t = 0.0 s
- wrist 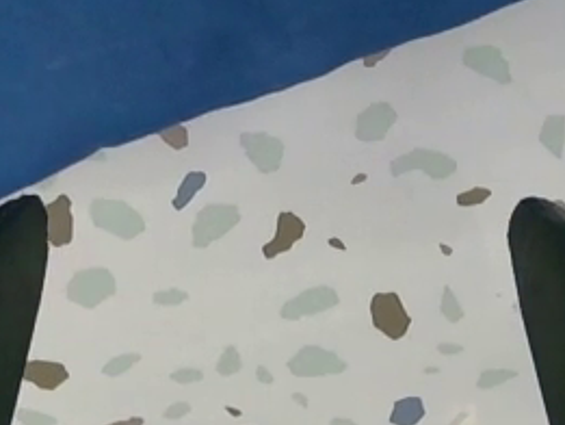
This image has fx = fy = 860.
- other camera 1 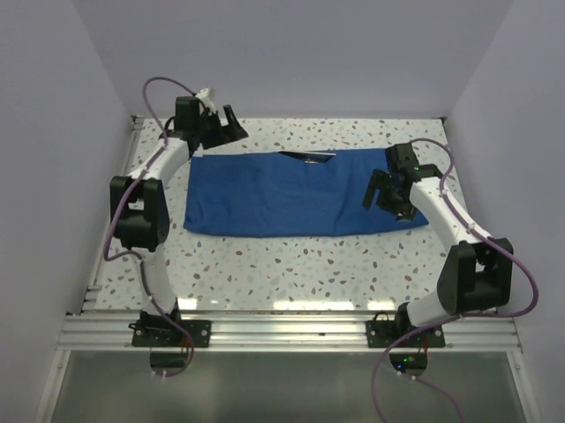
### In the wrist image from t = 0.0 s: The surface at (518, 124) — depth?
24.6 centimetres

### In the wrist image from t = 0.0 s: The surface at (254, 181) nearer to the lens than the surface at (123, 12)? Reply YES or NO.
NO

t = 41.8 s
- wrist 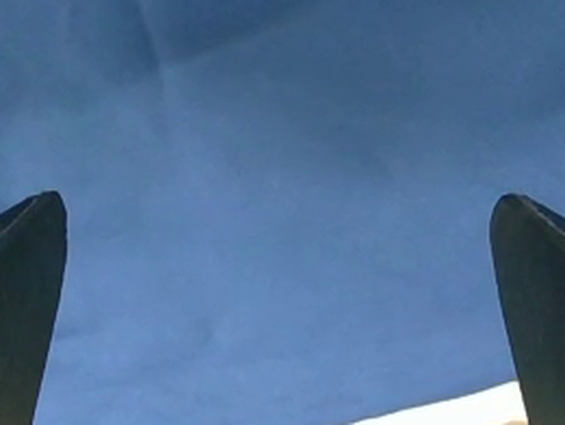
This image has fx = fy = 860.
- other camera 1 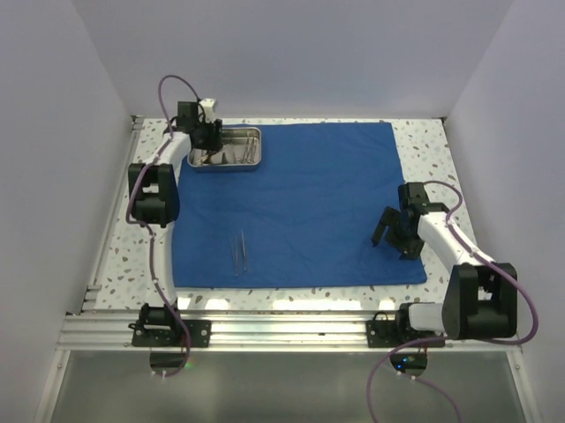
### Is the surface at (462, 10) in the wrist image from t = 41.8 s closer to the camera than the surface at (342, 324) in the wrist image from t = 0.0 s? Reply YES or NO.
YES

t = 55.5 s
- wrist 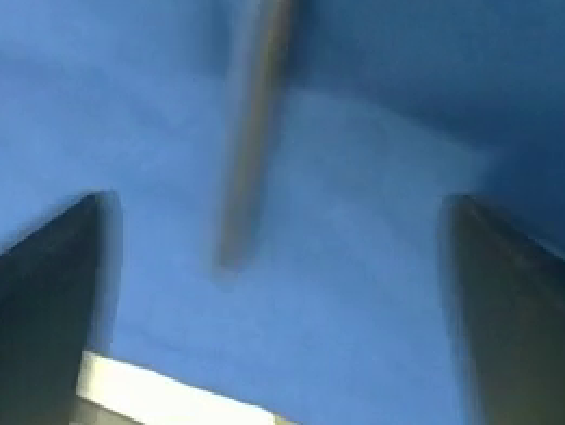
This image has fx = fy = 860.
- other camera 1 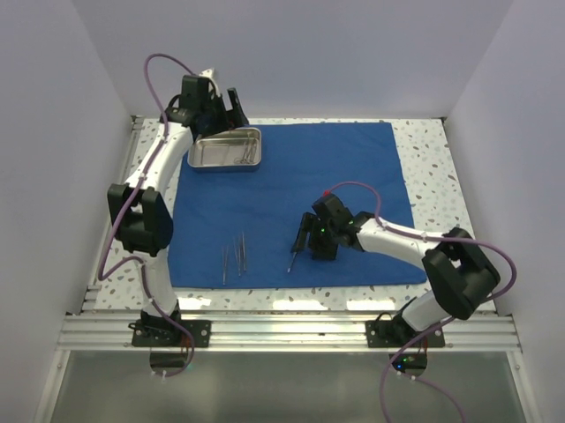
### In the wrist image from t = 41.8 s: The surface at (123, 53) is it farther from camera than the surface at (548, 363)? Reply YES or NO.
YES

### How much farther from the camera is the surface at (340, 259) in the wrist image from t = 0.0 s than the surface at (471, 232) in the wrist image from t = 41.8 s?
9.4 centimetres

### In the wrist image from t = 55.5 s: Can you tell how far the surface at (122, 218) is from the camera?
21.9 centimetres

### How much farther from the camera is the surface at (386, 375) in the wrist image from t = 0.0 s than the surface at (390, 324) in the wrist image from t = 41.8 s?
10.0 centimetres

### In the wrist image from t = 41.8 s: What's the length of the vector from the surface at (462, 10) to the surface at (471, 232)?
5.5 centimetres

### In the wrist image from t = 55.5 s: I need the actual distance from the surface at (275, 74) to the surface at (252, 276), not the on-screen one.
6.0 centimetres

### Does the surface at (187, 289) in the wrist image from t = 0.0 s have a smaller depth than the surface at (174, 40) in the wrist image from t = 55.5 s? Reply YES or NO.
NO

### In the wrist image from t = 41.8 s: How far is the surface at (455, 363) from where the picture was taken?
21.1 centimetres

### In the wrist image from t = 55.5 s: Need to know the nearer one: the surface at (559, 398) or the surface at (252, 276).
the surface at (559, 398)

